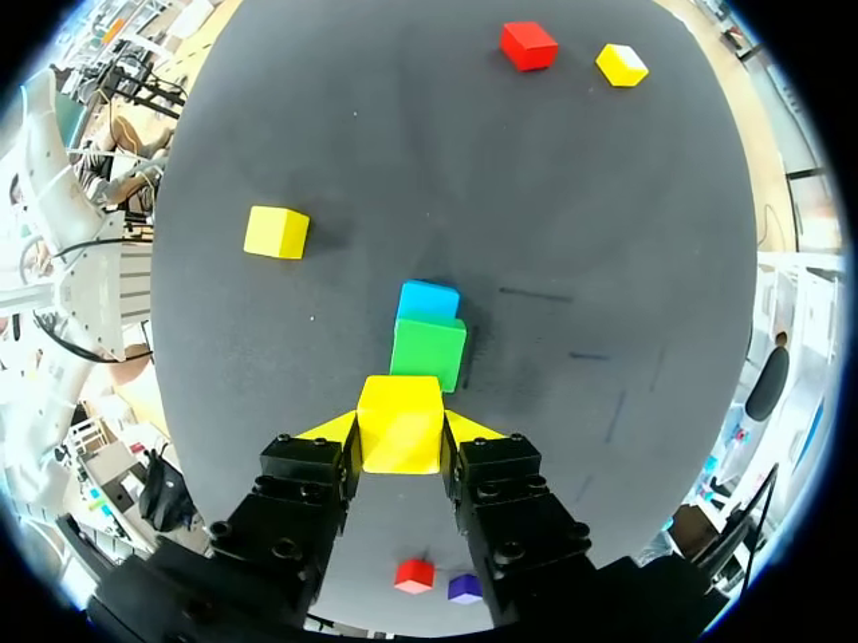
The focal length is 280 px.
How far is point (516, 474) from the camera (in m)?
0.064
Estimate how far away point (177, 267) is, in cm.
20.6
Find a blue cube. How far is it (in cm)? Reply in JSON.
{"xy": [426, 298], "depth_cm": 14.8}
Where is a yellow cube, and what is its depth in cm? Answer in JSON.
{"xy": [275, 235], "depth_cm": 15.4}
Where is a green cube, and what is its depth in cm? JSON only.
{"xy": [426, 340], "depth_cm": 12.1}
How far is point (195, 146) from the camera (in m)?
0.188
